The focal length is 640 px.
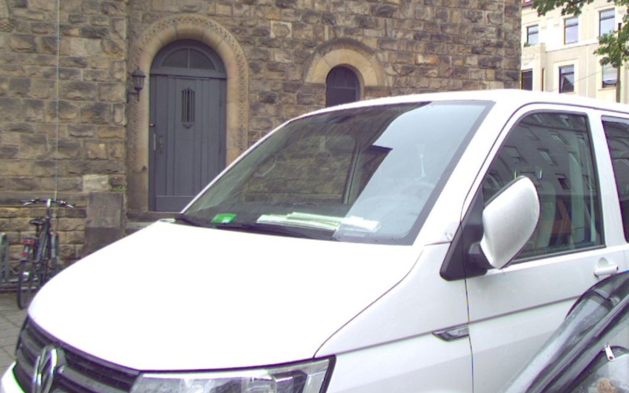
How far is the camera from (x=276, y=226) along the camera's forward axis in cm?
239

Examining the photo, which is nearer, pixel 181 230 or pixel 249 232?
pixel 249 232

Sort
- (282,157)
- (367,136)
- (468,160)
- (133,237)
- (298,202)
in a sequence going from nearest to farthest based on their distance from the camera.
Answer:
(468,160)
(133,237)
(298,202)
(282,157)
(367,136)

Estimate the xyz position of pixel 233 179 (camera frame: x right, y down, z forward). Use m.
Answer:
(-0.42, -0.09, 3.40)

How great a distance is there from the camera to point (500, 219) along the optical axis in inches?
127

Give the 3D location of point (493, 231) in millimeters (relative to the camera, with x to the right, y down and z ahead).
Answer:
(887, 166, 3144)

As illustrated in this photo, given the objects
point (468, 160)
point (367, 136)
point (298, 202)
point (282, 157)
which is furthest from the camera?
point (367, 136)

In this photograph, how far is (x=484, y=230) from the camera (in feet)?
10.2

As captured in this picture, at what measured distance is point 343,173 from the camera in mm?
4117

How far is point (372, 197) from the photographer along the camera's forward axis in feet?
8.83

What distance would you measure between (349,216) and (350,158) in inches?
69.6

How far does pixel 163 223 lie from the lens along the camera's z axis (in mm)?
3274

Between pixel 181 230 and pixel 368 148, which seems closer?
pixel 181 230

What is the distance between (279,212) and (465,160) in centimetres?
96

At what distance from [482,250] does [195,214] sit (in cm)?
144

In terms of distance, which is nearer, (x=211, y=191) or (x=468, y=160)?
(x=468, y=160)

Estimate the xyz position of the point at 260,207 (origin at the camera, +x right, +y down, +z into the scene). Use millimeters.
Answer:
(-256, 51, 3086)

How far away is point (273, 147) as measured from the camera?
3.58 m

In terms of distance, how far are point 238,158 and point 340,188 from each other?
2.66ft

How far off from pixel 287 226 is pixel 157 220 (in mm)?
1141

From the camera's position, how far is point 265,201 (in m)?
3.40

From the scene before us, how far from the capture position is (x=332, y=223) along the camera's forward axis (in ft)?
7.44

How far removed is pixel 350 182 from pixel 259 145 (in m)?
0.87
